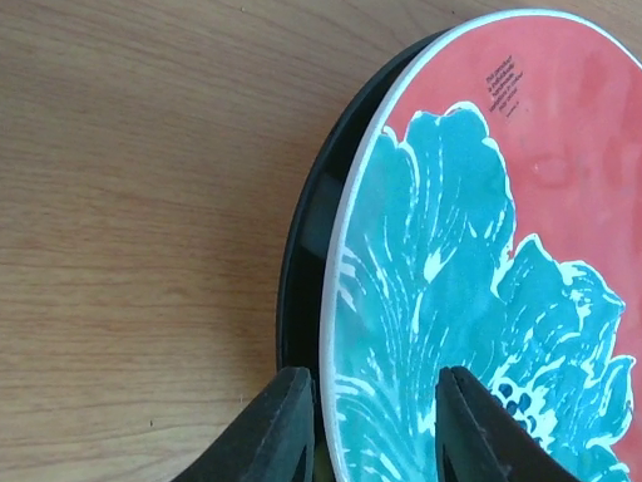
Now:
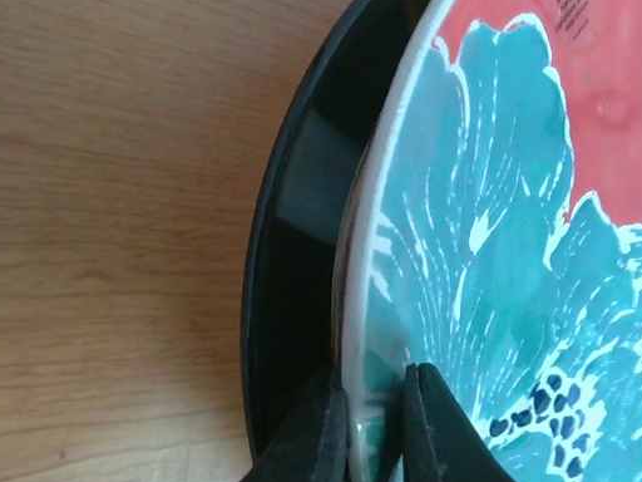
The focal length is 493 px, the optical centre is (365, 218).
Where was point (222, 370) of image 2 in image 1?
[265, 368]
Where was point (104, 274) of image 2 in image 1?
[183, 291]
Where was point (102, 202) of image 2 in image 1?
[183, 239]
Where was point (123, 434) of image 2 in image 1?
[193, 411]
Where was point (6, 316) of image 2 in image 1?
[118, 319]
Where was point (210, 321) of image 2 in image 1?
[256, 329]
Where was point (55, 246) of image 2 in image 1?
[151, 270]
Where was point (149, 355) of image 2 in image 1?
[213, 353]
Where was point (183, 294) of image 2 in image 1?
[237, 308]
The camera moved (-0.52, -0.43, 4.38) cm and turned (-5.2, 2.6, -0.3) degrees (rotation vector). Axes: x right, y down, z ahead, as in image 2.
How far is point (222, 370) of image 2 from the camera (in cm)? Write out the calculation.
In image 1: (265, 368)
Lens distortion: small
Without the rotation = (265, 368) rotated by (5.2, -2.6, 0.3) degrees = (243, 321)
Disparity in y = 321 - 370 = -49 px
Pixels from centre = 321 - 218 = 103 px
Depth = (focal length * move down - pixels from centre * move ahead) / disparity = (493 * (-0.43) - 103 * 4.38) / (-49) = (-211.99 - 451.14) / (-49) = -663.13 / (-49) = 13.5 cm
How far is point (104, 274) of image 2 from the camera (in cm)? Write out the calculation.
In image 1: (183, 291)
Lens distortion: small
Without the rotation = (183, 291) rotated by (5.2, -2.6, 0.3) degrees = (159, 246)
Disparity in x = 159 - 104 = 55 px
Pixels from centre = 159 - 365 = -206 px
Depth = (focal length * move right - pixels from centre * move ahead) / disparity = (493 * (-0.52) - (-206) * 4.38) / 55 = (-256.36 - (-902.28)) / 55 = 645.92 / 55 = 11.7 cm
